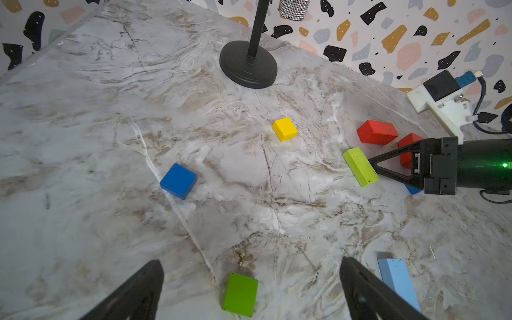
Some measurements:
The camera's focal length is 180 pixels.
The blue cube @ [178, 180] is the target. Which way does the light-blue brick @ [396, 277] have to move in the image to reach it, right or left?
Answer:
left
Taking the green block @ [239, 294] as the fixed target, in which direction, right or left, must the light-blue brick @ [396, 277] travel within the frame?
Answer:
left
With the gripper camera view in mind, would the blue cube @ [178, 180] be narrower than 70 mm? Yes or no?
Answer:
Yes
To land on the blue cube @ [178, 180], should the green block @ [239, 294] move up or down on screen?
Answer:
up
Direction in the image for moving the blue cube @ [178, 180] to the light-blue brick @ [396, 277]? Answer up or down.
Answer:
down
